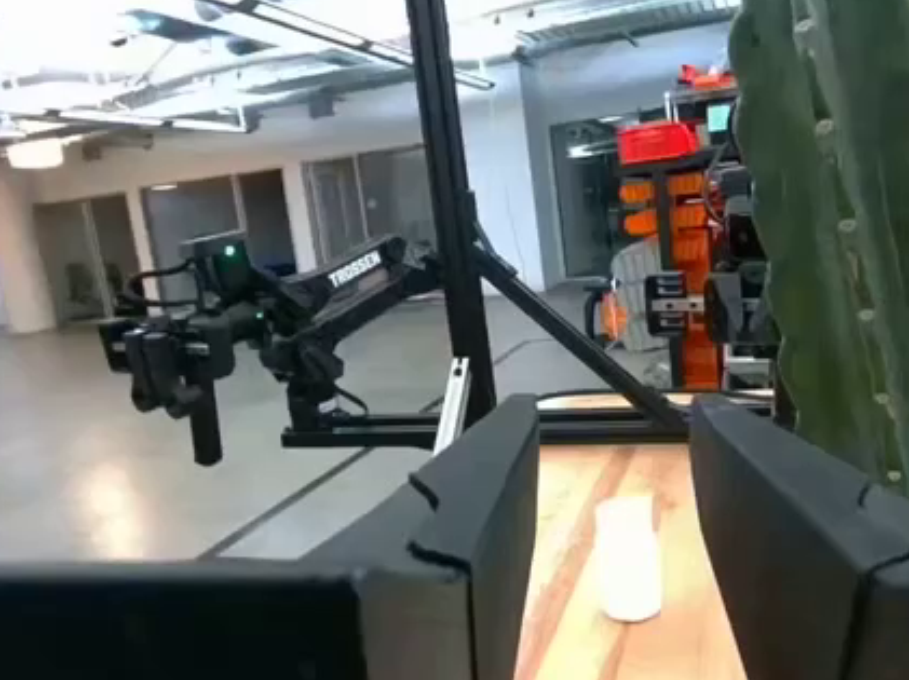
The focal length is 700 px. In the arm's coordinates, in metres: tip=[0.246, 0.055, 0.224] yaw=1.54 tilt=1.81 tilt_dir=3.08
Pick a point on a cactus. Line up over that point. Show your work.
Cactus: pixel (838, 111)
Spot straight below the gripper: below the image
Gap right in the image ≈ 0.089 m
Gap up in the image ≈ 0.118 m
Image right, in the arm's axes = (cos(yaw), sin(yaw)) = (cos(1.54), sin(1.54)) = (0.031, 1.000)
Image up, in the arm's axes = (-sin(yaw), cos(yaw)) = (-1.000, 0.031)
Move = gap right × image right + gap up × image up = 0.089 × (0.031, 1.000) + 0.118 × (-1.000, 0.031) = (-0.115, 0.093) m
Target = tip + move = (0.246, 0.055) + (-0.115, 0.093) = (0.131, 0.148) m
Length of the move = √((-0.115)² + 0.093²) = 0.148 m
Already lined up (within 0.02 m)? 0.148 ≥ 0.02, so no
